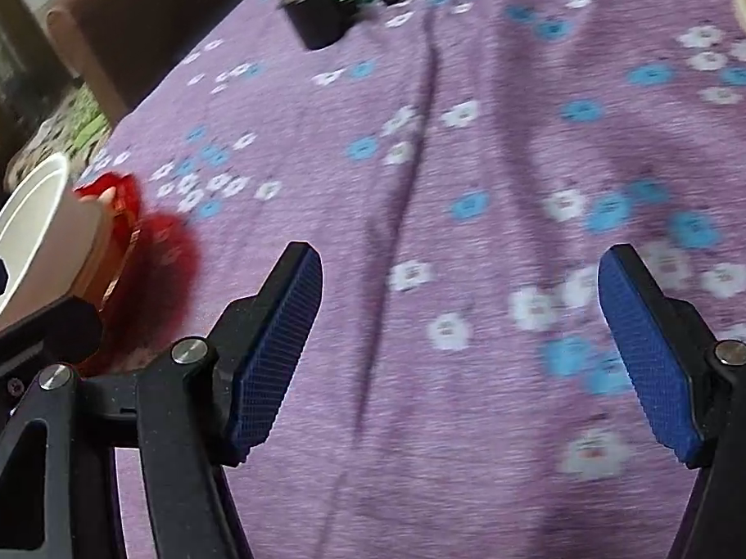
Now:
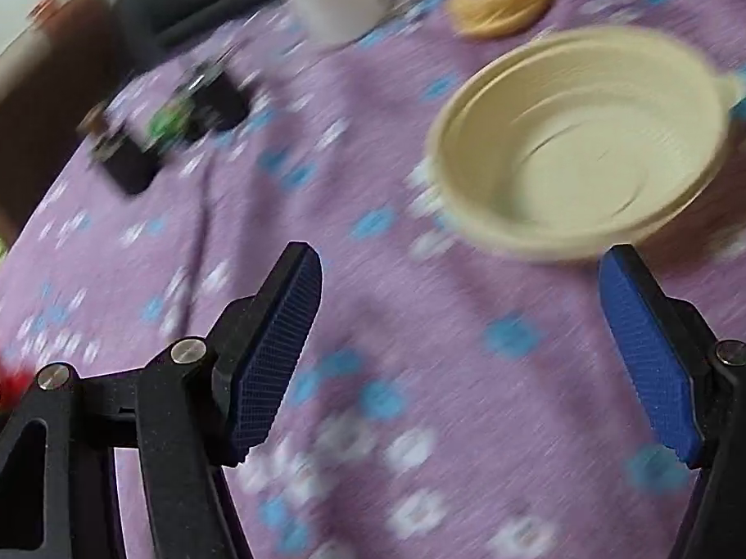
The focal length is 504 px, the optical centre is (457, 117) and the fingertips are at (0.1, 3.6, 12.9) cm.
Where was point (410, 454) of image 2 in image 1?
[729, 284]
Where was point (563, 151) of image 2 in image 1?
out of view
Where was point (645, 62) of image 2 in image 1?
out of view
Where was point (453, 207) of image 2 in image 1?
out of view
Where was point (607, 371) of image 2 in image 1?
out of view
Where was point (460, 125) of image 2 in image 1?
out of view
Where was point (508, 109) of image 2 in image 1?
out of view
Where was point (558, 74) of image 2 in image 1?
out of view
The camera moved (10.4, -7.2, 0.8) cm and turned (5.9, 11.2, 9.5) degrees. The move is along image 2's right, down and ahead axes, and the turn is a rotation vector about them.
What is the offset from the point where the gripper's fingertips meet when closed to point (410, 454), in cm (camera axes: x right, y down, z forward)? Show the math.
Match in image 1: (729, 284)
Lens distortion: too large to triangulate
Depth by eye ≈ 17.6 cm
Right of the camera ≈ -2.0 cm
Down from the camera ≈ 14.1 cm
From the fingertips = (right, down, depth) - fingertips = (-2.0, 14.1, 17.6) - (0.1, 3.6, 12.9) = (-2.1, 10.5, 4.7) cm
Would the fingertips close on that exact spot? no
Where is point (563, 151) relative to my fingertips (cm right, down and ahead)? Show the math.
Match in image 1: out of view, so can't triangulate
Depth by eye ≈ 28.1 cm
Right of the camera = (x - centre x) · depth / focal length = (563 - 457) · 28.1 / 504 = 5.9 cm
Down from the camera = (y - centre y) · depth / focal length = (151 - 117) · 28.1 / 504 = 1.9 cm
From the fingertips = (right, down, depth) - fingertips = (5.9, 1.9, 28.1) - (0.1, 3.6, 12.9) = (5.8, -1.7, 15.2) cm
Would the fingertips close on that exact spot? no
